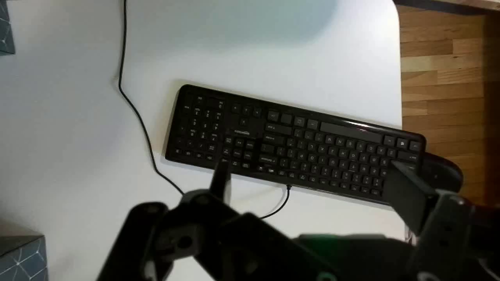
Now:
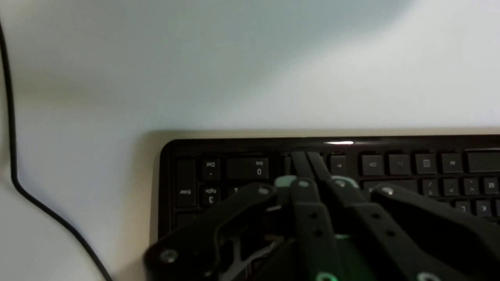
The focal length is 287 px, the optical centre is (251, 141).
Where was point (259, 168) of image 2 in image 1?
[220, 105]
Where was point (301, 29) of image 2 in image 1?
[256, 46]
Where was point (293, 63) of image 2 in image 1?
[249, 61]
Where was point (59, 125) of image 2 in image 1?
[141, 68]
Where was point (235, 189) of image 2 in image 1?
[208, 111]
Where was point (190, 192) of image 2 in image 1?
[188, 107]
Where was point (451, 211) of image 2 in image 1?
on the gripper
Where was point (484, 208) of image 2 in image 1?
[322, 149]
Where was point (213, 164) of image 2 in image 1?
[201, 98]
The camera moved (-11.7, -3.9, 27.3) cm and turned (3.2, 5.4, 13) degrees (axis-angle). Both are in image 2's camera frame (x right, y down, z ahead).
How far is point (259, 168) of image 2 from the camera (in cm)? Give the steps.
Same point in image 1: (220, 105)
Lens distortion: small
With the camera's turn undone = (220, 105) rotated by (-3.2, -5.4, -13) degrees = (187, 132)
Shift in x = 187 - 259 = -72 px
Pixels from centre = 187 - 251 = -64 px
Depth = (focal length · move right - pixels from centre · move ahead) / shift = (287 · (-11.7) - (-64) · 27.3) / (-72) = (-3357.9 - (-1747.2)) / (-72) = -1610.7 / (-72) = 22.4 cm
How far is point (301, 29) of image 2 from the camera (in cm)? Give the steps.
Same point in image 1: (256, 46)
Lens distortion: small
With the camera's turn undone = (256, 46) rotated by (-3.2, -5.4, -13) degrees = (210, 67)
Shift in x = 210 - 301 = -91 px
Pixels from centre = 210 - 251 = -41 px
Depth = (focal length · move right - pixels from centre · move ahead) / shift = (287 · (-11.7) - (-41) · 27.3) / (-91) = (-3357.9 - (-1119.3)) / (-91) = -2238.6 / (-91) = 24.6 cm
